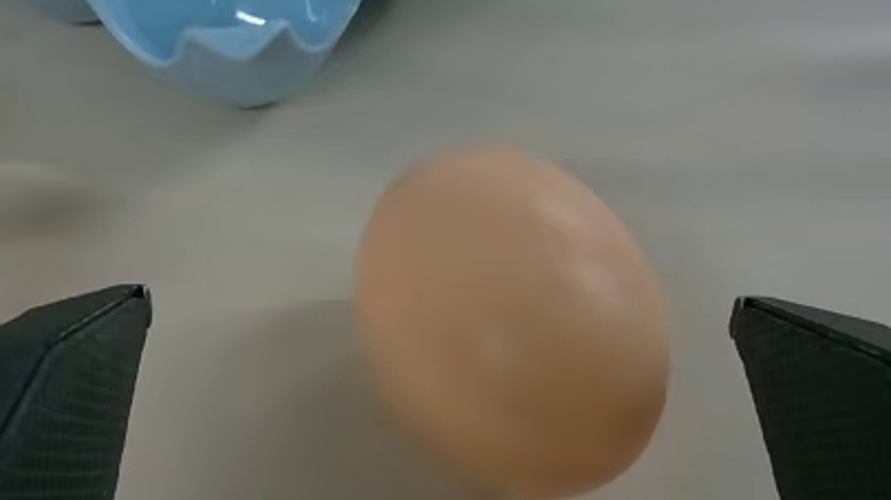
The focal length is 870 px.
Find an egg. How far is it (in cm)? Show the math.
Location: (508, 300)
Endpoints: (385, 194), (641, 450)
Apparent size = √((641 - 385)² + (450 - 194)²) = 362 px
Physical size ≈ 4.6 cm
Depth = focal length × physical size / apparent size = 870 × 4.6 / 362 = 11.1 cm
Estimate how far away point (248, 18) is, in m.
0.184
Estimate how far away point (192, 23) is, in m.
0.178
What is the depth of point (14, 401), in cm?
6.8
